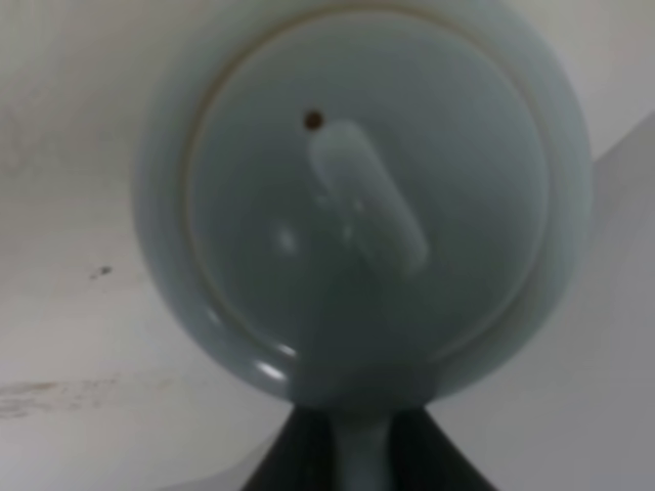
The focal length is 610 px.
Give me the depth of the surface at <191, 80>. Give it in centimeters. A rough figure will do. 22 cm
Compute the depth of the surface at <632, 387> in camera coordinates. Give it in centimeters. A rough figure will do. 39 cm
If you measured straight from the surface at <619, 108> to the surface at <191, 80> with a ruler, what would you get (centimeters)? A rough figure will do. 24 cm
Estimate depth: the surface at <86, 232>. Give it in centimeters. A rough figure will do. 26 cm
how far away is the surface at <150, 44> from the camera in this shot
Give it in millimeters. 197 mm
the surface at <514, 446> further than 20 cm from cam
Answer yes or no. yes
